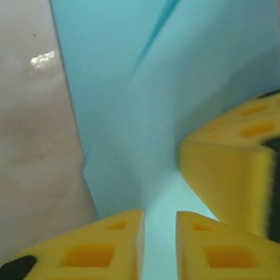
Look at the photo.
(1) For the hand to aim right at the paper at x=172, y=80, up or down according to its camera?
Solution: Up
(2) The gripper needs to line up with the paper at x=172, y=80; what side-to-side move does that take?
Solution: Right: 0.4cm
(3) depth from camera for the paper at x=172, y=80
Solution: 10.7cm
